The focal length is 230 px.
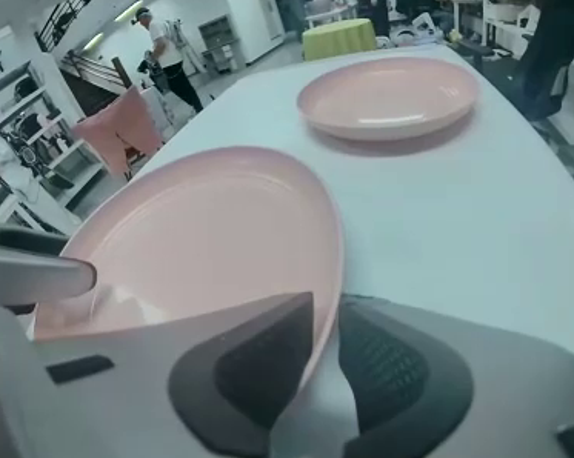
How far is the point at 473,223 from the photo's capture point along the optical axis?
14.7cm

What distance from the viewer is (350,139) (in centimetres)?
24.0

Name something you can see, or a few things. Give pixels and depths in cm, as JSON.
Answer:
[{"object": "pink plate", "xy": [202, 229], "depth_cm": 17.4}]

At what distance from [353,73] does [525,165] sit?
1.033 ft

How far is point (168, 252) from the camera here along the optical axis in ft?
0.573

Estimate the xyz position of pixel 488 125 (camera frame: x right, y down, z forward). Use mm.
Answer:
(237, -113, 192)

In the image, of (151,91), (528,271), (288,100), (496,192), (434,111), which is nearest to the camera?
(528,271)

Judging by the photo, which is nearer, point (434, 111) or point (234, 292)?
point (234, 292)

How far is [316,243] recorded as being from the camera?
0.139 metres

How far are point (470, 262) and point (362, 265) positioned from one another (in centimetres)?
7.8

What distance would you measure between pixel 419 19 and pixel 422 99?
2.822 m

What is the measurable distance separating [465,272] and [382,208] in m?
0.084

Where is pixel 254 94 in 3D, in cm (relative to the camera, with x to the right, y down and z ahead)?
(-8.5, -31.2, 49.0)

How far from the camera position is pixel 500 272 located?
120mm

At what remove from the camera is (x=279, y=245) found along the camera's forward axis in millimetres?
151

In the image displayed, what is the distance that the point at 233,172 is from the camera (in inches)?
7.38

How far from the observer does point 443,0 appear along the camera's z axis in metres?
1.918

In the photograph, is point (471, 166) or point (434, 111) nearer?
point (471, 166)
